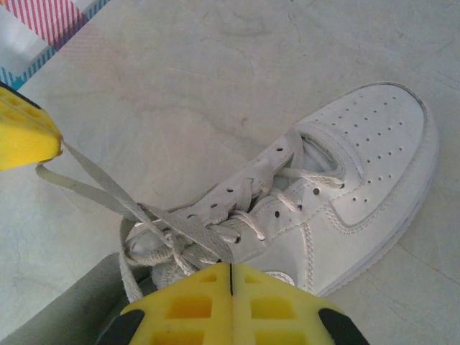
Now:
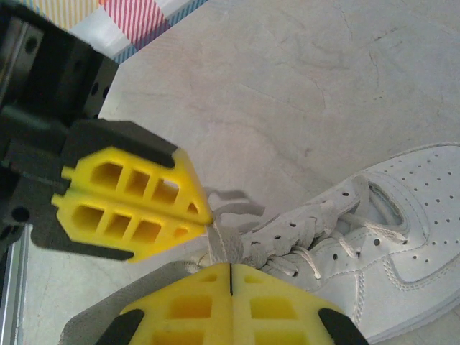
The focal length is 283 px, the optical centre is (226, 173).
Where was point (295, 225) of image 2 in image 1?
[232, 190]
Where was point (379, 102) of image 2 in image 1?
[305, 60]
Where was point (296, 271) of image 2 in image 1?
[238, 236]
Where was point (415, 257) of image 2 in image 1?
[354, 199]
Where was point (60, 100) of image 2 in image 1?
out of view
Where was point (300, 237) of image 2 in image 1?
[236, 201]
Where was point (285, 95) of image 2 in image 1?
[215, 70]
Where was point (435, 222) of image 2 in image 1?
[368, 161]
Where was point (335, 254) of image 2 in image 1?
[276, 212]
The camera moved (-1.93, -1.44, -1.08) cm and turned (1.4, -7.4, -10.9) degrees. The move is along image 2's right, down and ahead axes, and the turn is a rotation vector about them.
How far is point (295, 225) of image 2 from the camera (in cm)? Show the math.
Match in image 1: (232, 190)
Lens distortion: small
With the camera's turn undone = (232, 190) rotated by (-1.4, 7.4, 10.9) degrees = (265, 201)
Disparity in x = 265 - 295 = -30 px
Pixels from centre = 265 - 226 = 39 px
Depth = (focal length * move right - pixels from centre * move ahead) / disparity = (283 * (-1.93) - 39 * (-1.08)) / (-30) = (-546.19 - (-42.12)) / (-30) = -504.07 / (-30) = 16.8 cm
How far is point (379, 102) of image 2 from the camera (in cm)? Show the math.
Match in image 1: (305, 60)
Lens distortion: small
With the camera's turn undone = (305, 60) rotated by (-1.4, 7.4, 10.9) degrees = (366, 84)
Disparity in y = 84 - 102 = -18 px
Pixels from centre = 84 - 173 = -89 px
Depth = (focal length * move down - pixels from centre * move ahead) / disparity = (283 * (-1.44) - (-89) * (-1.08)) / (-18) = (-407.52 - 96.12) / (-18) = -503.64 / (-18) = 28.0 cm
